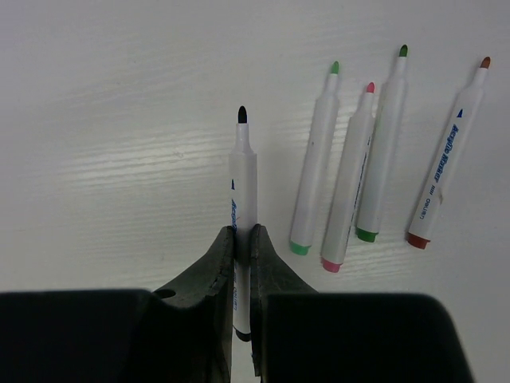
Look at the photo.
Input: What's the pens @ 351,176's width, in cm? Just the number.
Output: 1.5
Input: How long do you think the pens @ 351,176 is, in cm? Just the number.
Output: 11.3
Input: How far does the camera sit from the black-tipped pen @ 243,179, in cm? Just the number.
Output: 13.4
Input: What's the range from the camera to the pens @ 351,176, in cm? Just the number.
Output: 18.4
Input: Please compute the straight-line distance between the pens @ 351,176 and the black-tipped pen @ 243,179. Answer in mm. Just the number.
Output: 78
